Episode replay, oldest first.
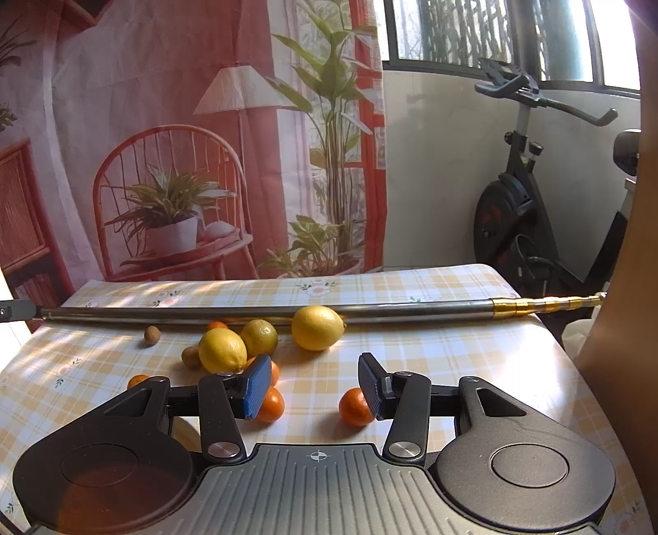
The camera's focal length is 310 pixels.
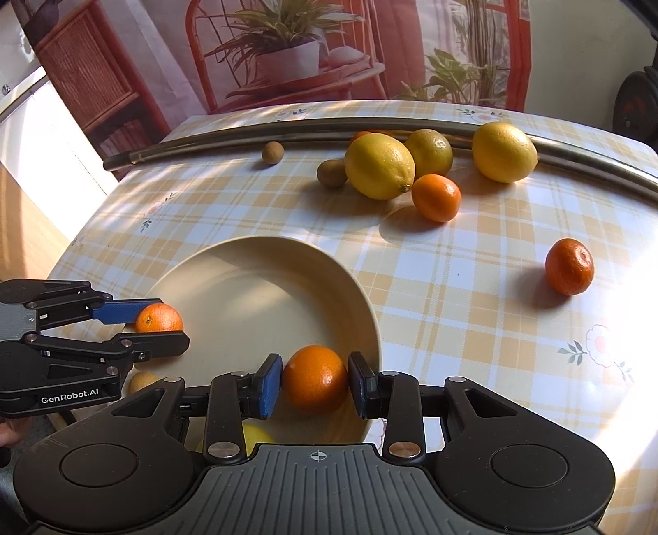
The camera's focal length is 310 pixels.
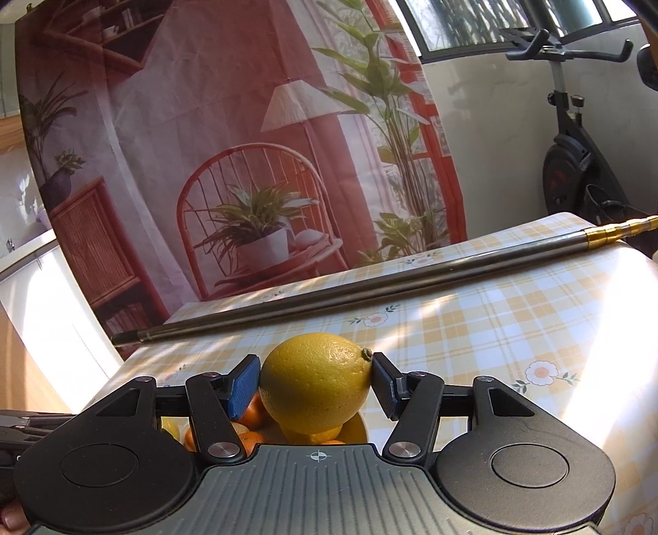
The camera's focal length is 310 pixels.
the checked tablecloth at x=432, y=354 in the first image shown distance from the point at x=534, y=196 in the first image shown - 85 cm.
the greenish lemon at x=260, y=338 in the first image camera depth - 36 cm.
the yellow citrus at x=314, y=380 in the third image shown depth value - 12 cm.
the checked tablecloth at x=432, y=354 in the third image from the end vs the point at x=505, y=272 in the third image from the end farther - The point at x=505, y=272 in the third image from the end.
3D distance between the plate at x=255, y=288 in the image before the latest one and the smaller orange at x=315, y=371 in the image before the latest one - 12 cm.
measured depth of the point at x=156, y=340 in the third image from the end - 40 cm.
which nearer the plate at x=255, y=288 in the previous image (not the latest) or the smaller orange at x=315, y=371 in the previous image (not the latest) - The smaller orange.
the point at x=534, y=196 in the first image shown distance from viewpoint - 81 cm.
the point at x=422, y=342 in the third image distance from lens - 31 cm.
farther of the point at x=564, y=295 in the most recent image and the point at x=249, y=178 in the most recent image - The point at x=249, y=178 in the most recent image.
